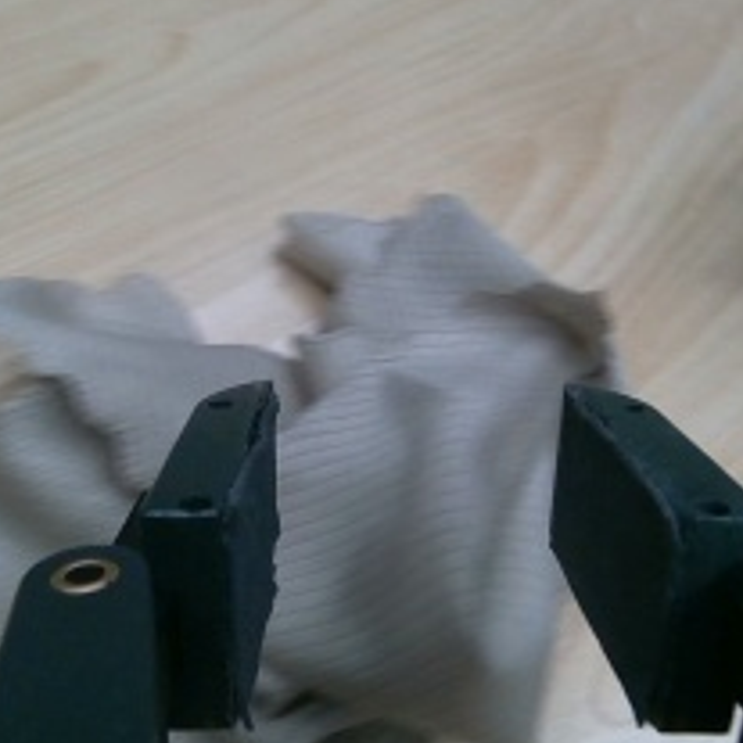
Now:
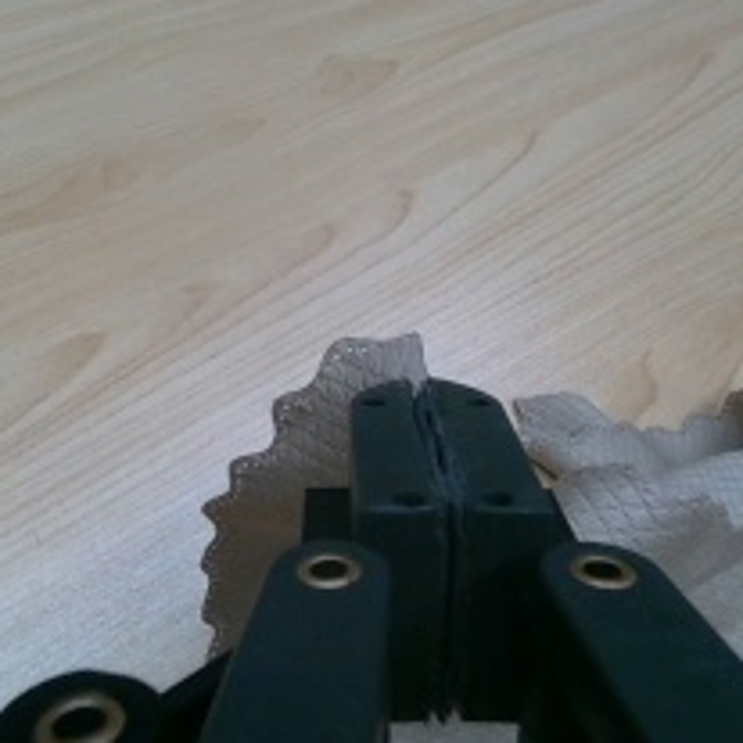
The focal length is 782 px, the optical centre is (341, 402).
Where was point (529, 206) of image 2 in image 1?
[314, 53]
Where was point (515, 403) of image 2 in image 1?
[274, 231]
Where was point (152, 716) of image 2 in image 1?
on the gripper
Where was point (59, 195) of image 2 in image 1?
out of view
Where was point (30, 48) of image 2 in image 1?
out of view
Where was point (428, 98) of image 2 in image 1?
out of view
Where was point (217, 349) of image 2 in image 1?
out of view
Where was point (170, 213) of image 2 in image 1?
out of view
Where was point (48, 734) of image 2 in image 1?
on the gripper
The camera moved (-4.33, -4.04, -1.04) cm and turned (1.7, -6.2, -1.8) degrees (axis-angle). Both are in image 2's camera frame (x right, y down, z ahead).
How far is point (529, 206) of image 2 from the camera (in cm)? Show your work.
Same point in image 1: (314, 53)
Lens distortion: small
Without the rotation = (314, 53) rotated by (-1.7, 6.2, 1.8) degrees = (409, 80)
Disparity in y = 80 - 206 = -126 px
Pixels from centre = 80 - 402 = -322 px
Depth = (focal length * move down - pixels from centre * move ahead) / disparity = (782 * (-4.04) - (-322) * (-1.04)) / (-126) = (-3159.28 - 334.88) / (-126) = -3494.16 / (-126) = 27.7 cm
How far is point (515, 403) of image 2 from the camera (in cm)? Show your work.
Same point in image 1: (274, 231)
Lens distortion: small
Without the rotation = (274, 231) rotated by (-1.7, 6.2, 1.8) degrees = (364, 255)
Disparity in x = 364 - 515 = -151 px
Pixels from centre = 364 - 341 = 23 px
Depth = (focal length * move right - pixels from centre * move ahead) / disparity = (782 * (-4.33) - 23 * (-1.04)) / (-151) = (-3386.06 - (-23.92)) / (-151) = -3362.14 / (-151) = 22.3 cm
